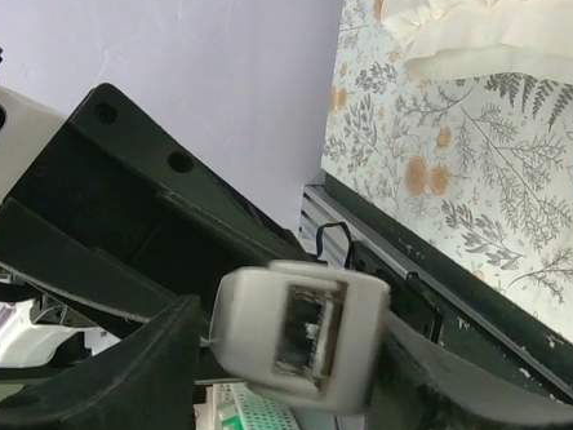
### I need the actual distance from pixel [154, 143] to pixel [14, 220], not the on-screen one. Give it in millimeters.
55

### Need depth of pixel [371, 29] from the camera. Give it in millimeters.
616

### Estimate the real-world distance between pixel [300, 35] and pixel [488, 23]. Give it in millimeters.
409

### Looking at this photo, what's the depth of pixel [14, 220] in millimeters?
172

